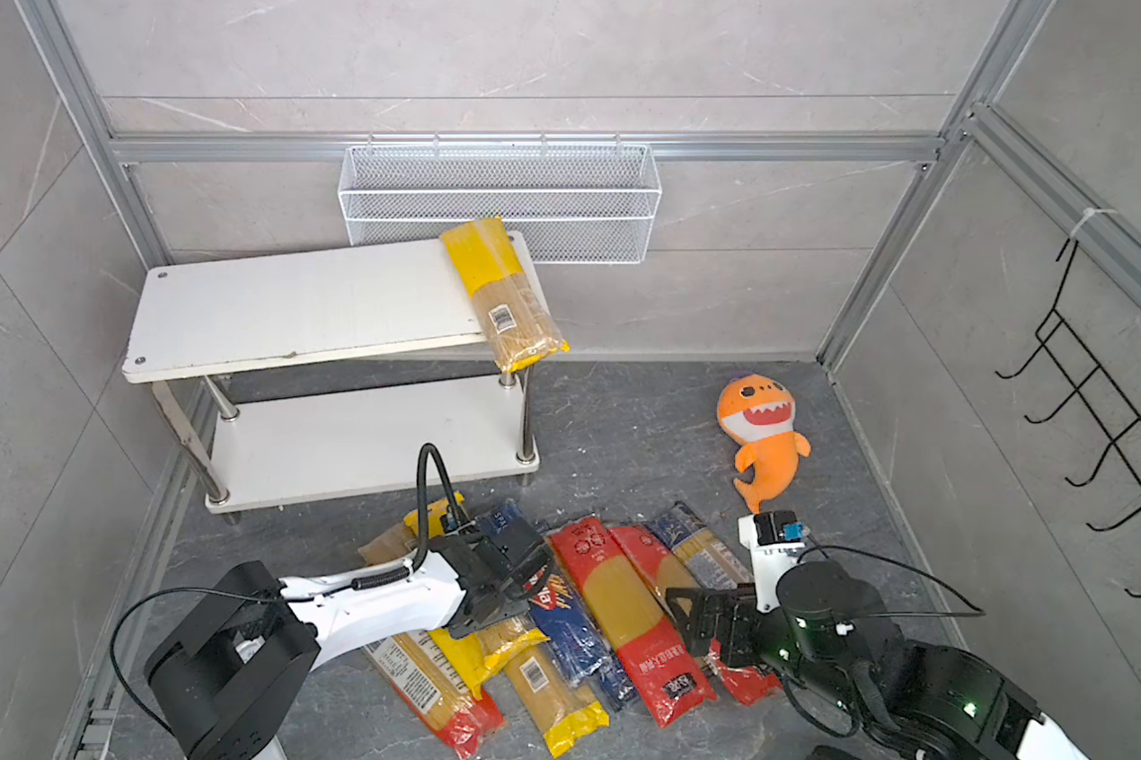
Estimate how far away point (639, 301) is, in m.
1.183
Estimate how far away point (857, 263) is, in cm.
112.0
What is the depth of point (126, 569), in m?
1.017
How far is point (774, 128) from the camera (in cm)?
93.9
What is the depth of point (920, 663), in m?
0.504
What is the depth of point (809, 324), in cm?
122.3
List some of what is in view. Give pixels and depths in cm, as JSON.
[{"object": "yellow spaghetti bag with barcode", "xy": [518, 331], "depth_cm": 73.0}, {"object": "long yellow spaghetti bag", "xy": [564, 711], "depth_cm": 80.8}, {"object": "white two-tier shelf", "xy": [323, 378], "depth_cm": 121.0}, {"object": "white wire mesh basket", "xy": [601, 216], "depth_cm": 89.9}, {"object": "red yellow spaghetti bag", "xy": [665, 670], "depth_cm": 80.7}, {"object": "orange shark plush toy", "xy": [756, 411], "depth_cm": 104.6}]
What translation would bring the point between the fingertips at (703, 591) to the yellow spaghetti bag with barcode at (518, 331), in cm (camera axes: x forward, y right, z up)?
1.6, -20.0, 28.6
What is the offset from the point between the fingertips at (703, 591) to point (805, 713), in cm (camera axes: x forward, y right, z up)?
-10.8, 5.9, -8.4
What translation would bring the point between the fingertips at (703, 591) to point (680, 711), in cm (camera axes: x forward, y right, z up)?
7.2, -0.3, -16.4
